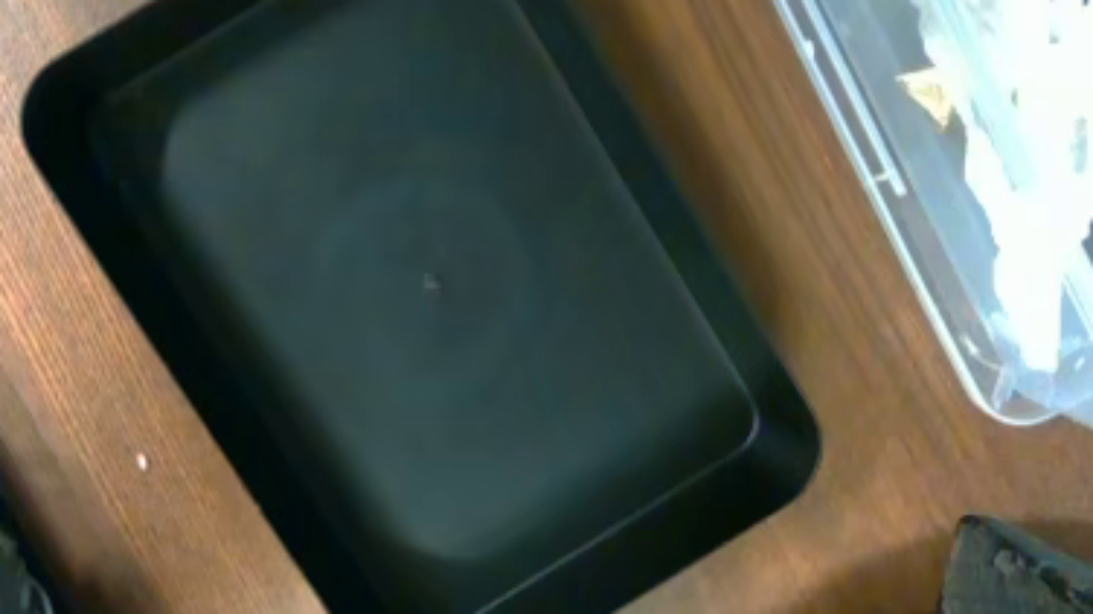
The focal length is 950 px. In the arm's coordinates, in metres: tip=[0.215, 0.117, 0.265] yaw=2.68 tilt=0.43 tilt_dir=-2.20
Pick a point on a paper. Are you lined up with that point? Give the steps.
Paper: at (1088, 53)
Where the gripper would land: (440, 303)
Gap right in the picture ≈ 0.233 m
Gap up in the picture ≈ 0.096 m
Picture right, in the arm's axes = (cos(yaw), sin(yaw)) = (cos(2.68), sin(2.68)) = (-0.895, 0.445)
Picture up, in the arm's axes = (-sin(yaw), cos(yaw)) = (-0.445, -0.895)
Move = gap right × picture right + gap up × picture up = 0.233 × (-0.895, 0.445) + 0.096 × (-0.445, -0.895) = (-0.251, 0.018) m
Goal = tip + move = (0.215, 0.117) + (-0.251, 0.018) = (-0.036, 0.135) m
Distance to move = √((-0.251)² + 0.018²) = 0.252 m
Lined up (within 0.02 m)? 0.252 ≥ 0.02, so no
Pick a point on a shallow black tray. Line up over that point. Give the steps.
Shallow black tray: at (353, 167)
Where the gripper would land: (440, 303)
Gap right in the picture ≈ -0.034 m
Gap up in the picture ≈ 0.052 m
Picture right, in the arm's axes = (cos(yaw), sin(yaw)) = (cos(2.68), sin(2.68)) = (-0.895, 0.445)
Picture up, in the arm's axes = (-sin(yaw), cos(yaw)) = (-0.445, -0.895)
Move = gap right × picture right + gap up × picture up = -0.034 × (-0.895, 0.445) + 0.052 × (-0.445, -0.895) = (0.007, -0.062) m
Goal = tip + move = (0.215, 0.117) + (0.007, -0.062) = (0.222, 0.055) m
Distance to move = √(0.007² + (-0.062)²) = 0.062 m
Lined up to begin with (within 0.02 m)? 0.062 ≥ 0.02, so no
